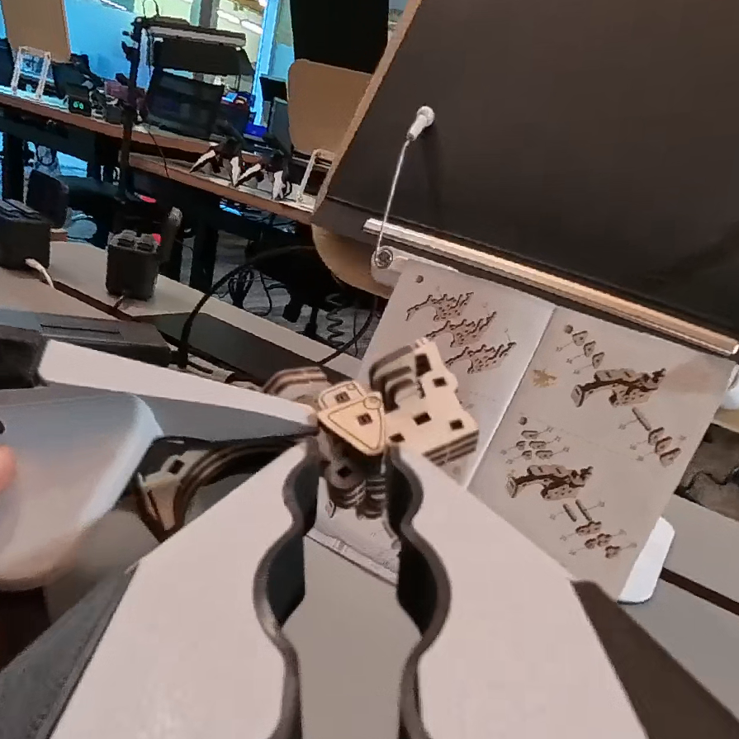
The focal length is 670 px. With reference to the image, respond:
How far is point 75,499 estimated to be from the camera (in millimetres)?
139

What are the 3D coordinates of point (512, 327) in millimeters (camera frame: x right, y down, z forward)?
(73, -17, 356)

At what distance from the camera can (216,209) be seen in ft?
7.45

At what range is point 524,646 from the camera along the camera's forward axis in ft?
0.26

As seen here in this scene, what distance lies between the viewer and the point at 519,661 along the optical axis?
2.97 inches

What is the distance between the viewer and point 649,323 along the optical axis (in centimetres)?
34.1

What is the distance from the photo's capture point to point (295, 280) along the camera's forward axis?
2.30 m

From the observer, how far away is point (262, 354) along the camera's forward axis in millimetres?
654

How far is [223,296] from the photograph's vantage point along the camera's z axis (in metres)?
2.49

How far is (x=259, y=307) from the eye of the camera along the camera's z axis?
292.8cm

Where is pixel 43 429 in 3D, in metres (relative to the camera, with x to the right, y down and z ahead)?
(-0.075, 0.015, 0.150)
